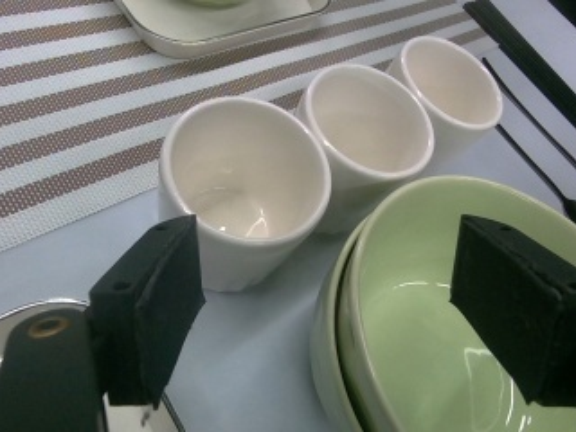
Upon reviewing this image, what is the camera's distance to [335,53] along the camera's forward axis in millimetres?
288

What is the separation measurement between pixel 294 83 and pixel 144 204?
0.428ft

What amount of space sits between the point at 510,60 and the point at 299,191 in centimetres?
31.7

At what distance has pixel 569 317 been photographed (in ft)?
0.23

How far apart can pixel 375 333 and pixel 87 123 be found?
176 mm

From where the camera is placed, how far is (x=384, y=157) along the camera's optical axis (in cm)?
20.9

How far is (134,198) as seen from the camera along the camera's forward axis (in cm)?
19.1

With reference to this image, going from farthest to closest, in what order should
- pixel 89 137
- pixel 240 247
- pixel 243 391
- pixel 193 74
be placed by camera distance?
pixel 193 74 → pixel 89 137 → pixel 243 391 → pixel 240 247

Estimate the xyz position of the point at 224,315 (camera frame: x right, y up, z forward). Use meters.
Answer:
(-0.030, -0.046, 0.181)

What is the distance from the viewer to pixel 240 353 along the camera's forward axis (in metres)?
0.18

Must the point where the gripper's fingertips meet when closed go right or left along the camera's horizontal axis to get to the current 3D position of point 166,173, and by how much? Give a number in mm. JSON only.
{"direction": "left", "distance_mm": 49}

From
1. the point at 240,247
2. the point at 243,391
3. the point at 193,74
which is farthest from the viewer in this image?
the point at 193,74

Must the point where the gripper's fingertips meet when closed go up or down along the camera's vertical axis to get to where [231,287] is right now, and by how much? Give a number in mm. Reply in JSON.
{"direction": "down", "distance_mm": 24}

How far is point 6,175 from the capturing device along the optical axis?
6.94 inches

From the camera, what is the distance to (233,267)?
0.15 metres

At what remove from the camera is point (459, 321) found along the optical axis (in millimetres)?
186

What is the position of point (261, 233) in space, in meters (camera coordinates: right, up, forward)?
(-0.013, -0.009, 0.199)

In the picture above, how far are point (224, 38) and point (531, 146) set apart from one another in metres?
0.26

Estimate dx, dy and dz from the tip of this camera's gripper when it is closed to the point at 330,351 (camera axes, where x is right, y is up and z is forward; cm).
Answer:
(0.4, -3.6, 1.1)

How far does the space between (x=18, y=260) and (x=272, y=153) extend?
0.12 meters

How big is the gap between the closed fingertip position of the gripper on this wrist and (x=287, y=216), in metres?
0.07

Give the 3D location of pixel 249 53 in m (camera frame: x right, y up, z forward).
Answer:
(-0.026, 0.108, 0.259)

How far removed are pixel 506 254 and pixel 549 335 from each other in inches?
0.71

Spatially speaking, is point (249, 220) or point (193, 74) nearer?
point (249, 220)

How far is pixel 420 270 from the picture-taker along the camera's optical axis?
7.30 inches

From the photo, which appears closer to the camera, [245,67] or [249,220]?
[249,220]

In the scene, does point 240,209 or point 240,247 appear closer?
point 240,247
